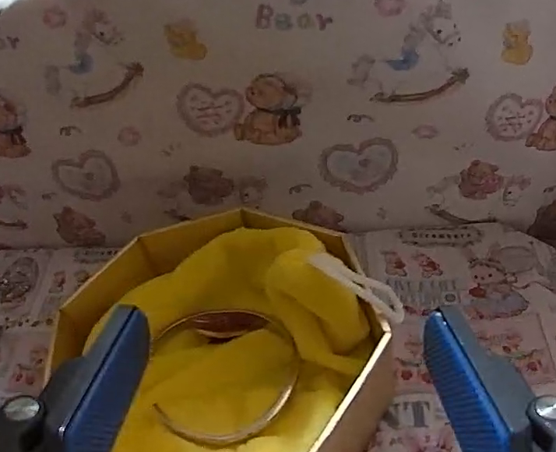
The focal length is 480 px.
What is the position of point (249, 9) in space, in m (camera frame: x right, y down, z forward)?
(-0.011, -0.078, 0.160)

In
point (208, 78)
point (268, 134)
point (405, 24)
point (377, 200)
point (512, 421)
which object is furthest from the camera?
point (377, 200)

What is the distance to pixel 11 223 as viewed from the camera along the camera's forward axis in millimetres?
255

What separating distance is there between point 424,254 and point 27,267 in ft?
0.724

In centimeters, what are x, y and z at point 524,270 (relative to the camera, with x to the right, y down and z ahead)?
(11.9, 2.3, 21.0)

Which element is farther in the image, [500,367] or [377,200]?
[377,200]

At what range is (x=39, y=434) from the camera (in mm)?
71

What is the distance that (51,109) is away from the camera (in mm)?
198

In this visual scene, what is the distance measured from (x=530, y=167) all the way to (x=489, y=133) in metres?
0.035

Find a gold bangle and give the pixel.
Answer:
(230, 411)

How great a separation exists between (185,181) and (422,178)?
11.3 cm

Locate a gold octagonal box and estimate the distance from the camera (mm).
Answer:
(339,450), 132 mm

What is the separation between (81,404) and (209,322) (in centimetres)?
11.7

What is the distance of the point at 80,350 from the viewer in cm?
17.7

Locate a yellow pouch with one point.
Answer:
(261,278)

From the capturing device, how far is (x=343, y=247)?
178 mm

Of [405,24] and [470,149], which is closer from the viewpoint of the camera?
[405,24]

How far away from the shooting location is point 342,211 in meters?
0.236

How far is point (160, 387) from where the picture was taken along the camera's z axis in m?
0.166

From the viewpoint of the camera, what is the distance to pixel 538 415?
0.070 meters
